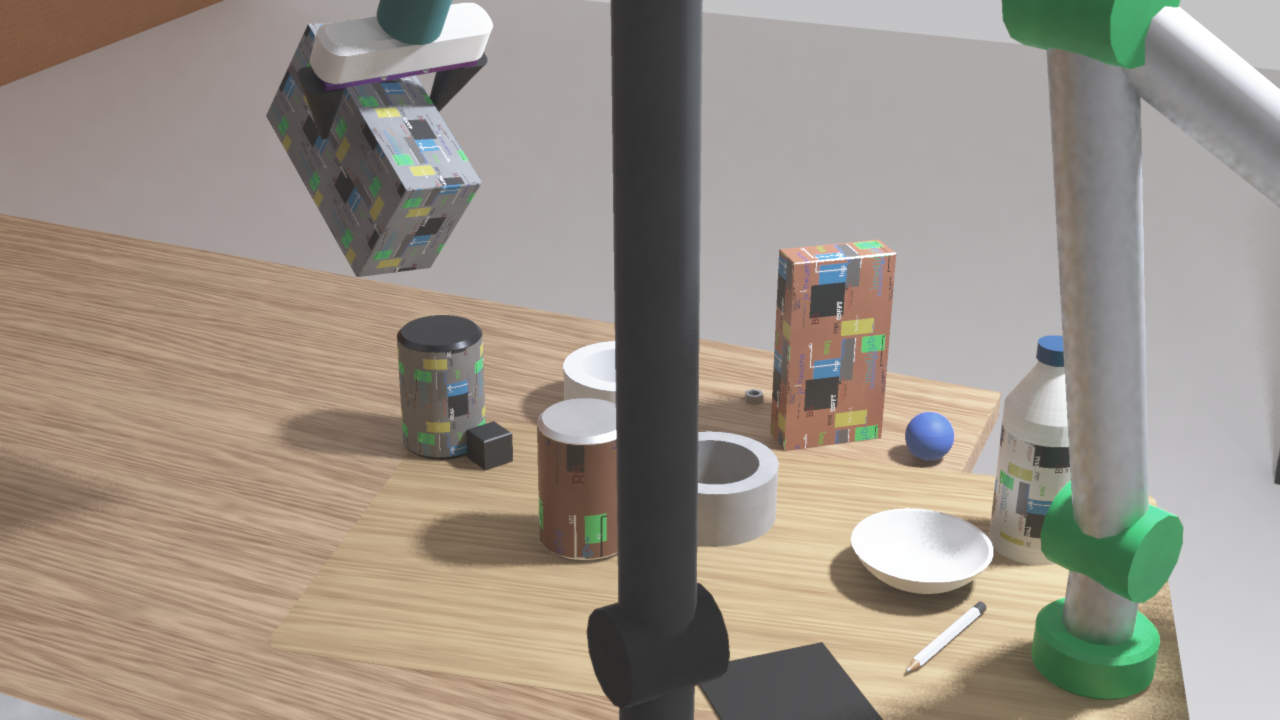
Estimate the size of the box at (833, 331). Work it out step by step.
True size ≈ 18.4 cm
Endpoints: (828, 444), (837, 244)
Size in the image = √((837 - 828)² + (444 - 244)²) = 200 px
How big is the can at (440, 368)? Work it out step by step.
True size ≈ 12.6 cm
Endpoints: (438, 315), (444, 459)
Size in the image = √((444 - 438)² + (459 - 315)²) = 144 px
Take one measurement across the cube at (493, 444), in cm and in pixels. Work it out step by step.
True size ≈ 4.2 cm
Endpoints: (467, 453), (512, 438)
Size in the image = √((512 - 467)² + (453 - 438)²) = 47 px
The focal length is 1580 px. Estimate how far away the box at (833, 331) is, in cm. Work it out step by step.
Depth = focal length · true size / size in the image = 1580 · 18.4 / 200 = 145.4 cm
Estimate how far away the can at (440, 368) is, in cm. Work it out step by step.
Depth = focal length · true size / size in the image = 1580 · 12.6 / 144 = 138.2 cm
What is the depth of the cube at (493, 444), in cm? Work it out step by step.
Depth = focal length · true size / size in the image = 1580 · 4.2 / 47 = 141.2 cm
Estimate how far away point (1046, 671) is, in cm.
109.7
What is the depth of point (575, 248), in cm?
364.8
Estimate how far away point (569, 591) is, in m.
1.200
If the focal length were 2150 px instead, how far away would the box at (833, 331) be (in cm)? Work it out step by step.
Depth = focal length · true size / size in the image = 2150 · 18.4 / 200 = 197.8 cm
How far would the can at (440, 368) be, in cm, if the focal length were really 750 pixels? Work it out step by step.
Depth = focal length · true size / size in the image = 750 · 12.6 / 144 = 65.6 cm
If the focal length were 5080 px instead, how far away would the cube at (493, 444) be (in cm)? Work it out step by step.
Depth = focal length · true size / size in the image = 5080 · 4.2 / 47 = 454.0 cm
